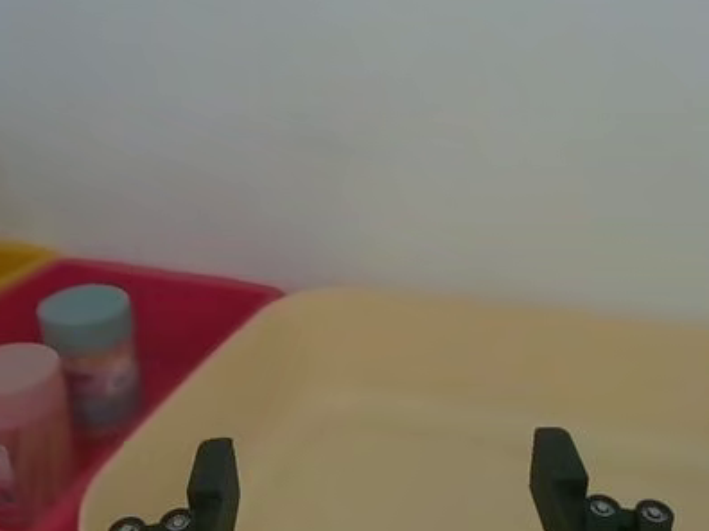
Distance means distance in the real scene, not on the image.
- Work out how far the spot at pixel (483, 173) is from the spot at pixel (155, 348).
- About 25.4 cm apart.
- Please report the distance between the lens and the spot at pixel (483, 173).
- 39.9 cm or so.
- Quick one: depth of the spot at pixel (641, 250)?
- I'd estimate 38.5 cm.
